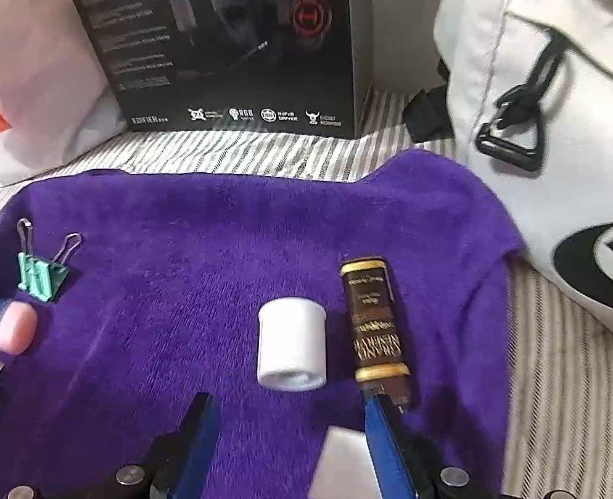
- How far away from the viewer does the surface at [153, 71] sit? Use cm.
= 26.5
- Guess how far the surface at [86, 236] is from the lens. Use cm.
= 23.7
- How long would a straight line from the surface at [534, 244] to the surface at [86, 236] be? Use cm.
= 27.9
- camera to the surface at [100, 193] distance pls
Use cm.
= 22.7
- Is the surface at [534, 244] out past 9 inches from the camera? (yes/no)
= No.
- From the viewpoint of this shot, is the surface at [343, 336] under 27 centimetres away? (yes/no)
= Yes.
